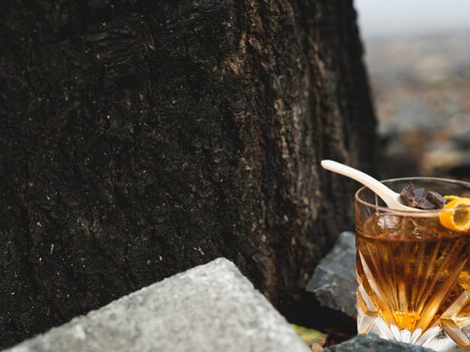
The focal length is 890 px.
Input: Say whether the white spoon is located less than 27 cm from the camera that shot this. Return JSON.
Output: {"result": false}
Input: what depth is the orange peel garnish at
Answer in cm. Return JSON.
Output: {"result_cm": 53.6}
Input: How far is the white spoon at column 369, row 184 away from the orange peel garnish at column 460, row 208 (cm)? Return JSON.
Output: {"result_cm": 7.1}
